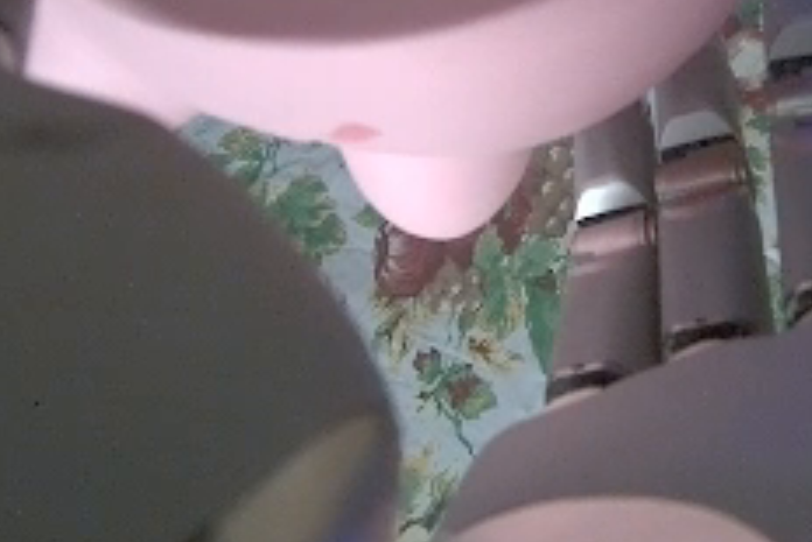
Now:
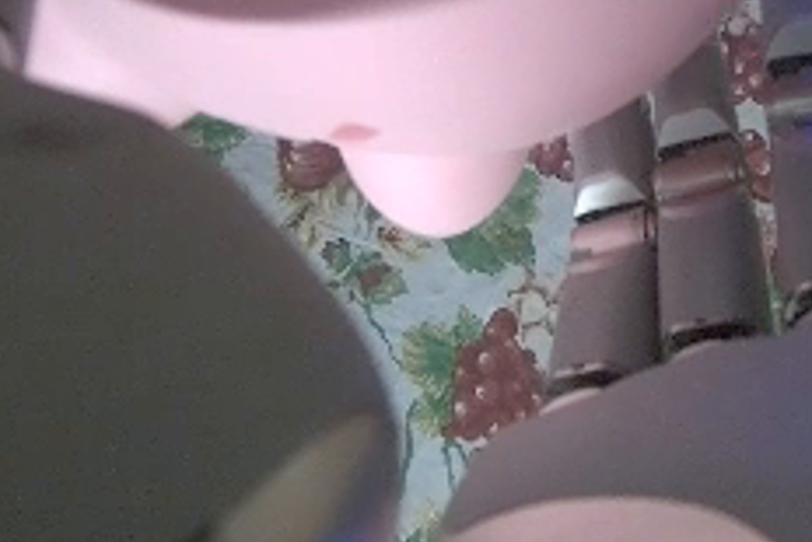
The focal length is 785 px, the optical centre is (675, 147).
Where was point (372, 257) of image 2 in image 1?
[463, 368]
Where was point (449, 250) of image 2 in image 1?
[541, 363]
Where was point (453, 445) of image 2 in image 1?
out of view
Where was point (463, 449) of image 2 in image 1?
out of view
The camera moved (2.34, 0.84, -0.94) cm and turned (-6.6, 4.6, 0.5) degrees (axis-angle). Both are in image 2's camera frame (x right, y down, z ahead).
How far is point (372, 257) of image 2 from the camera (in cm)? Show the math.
In image 1: (463, 368)
Lens distortion: small, but non-square pixels can throw off triangulation
Estimated depth: about 55.4 cm
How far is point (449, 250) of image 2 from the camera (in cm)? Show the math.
In image 1: (541, 363)
Lens distortion: small, but non-square pixels can throw off triangulation
Estimated depth: about 54.4 cm
